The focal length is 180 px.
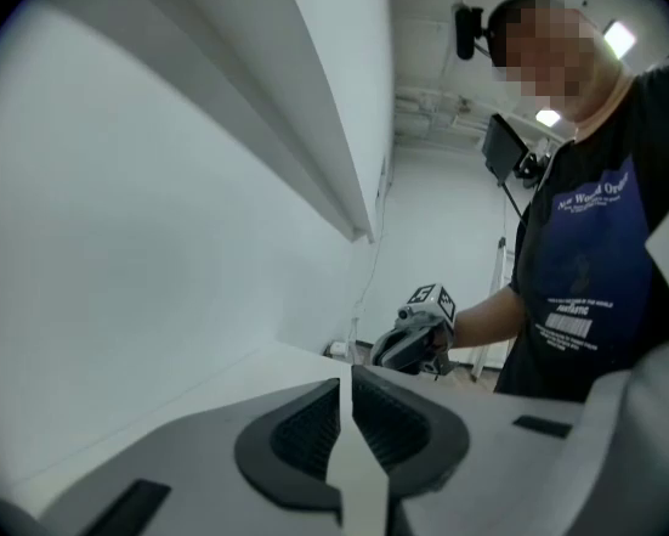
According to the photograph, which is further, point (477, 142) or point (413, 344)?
point (477, 142)

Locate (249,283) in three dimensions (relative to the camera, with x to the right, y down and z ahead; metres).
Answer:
(-0.226, 0.040, 0.465)

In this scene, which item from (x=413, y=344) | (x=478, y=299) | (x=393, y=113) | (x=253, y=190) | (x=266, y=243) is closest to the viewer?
(x=413, y=344)

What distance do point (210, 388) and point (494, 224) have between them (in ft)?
10.101

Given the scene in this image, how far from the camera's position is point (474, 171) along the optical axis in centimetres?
203.5

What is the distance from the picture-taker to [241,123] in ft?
0.984

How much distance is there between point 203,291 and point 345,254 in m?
1.248

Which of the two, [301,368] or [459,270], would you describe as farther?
[459,270]

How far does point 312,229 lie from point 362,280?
161.5 centimetres

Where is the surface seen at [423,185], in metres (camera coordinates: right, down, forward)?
(1.177, -1.126, 2.210)

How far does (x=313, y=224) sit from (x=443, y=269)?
1.991 metres

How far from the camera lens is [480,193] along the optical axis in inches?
79.48

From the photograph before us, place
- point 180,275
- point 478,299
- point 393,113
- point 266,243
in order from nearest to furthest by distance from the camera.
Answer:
point 180,275, point 266,243, point 393,113, point 478,299

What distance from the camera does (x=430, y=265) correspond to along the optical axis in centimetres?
214.7

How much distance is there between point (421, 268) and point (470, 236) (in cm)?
80.2

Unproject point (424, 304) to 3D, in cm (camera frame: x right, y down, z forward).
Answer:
(15.4, 6.2, 29.1)

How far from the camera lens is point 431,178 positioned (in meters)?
2.182

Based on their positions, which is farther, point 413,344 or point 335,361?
point 335,361

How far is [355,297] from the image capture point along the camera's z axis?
216.4cm

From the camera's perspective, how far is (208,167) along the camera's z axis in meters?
0.272

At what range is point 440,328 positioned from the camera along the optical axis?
0.867 ft

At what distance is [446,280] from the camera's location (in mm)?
2093

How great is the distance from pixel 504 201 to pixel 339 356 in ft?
9.628
